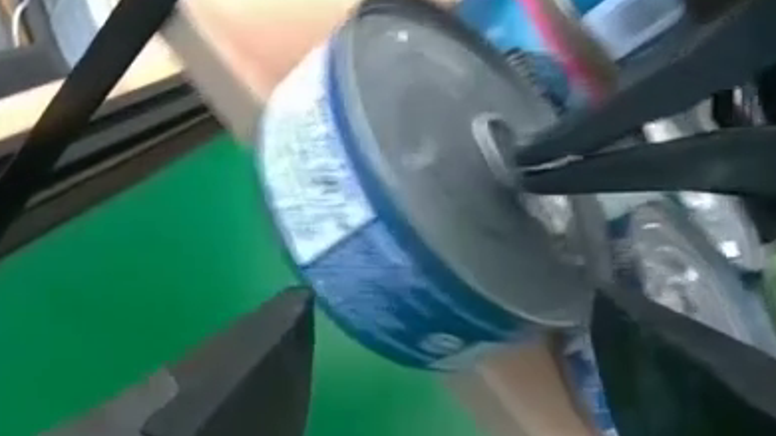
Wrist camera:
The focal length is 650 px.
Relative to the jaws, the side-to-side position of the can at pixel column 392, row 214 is 1 cm left.
